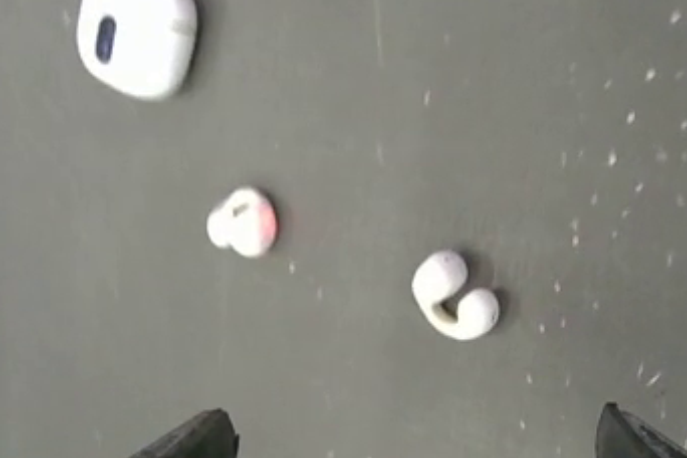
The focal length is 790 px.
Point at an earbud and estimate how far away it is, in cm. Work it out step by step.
Pixel: (442, 276)
Edges: (422, 266), (485, 333)
Span in the image = sqrt((485 - 422)**2 + (333 - 266)**2) = 92 px
Real span ~ 2.8 cm
Depth = focal length * real span / span in the image = 790 * 2.8 / 92 = 24.0 cm
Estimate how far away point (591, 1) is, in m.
0.21
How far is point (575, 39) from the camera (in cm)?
21.7
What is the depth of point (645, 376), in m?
0.21
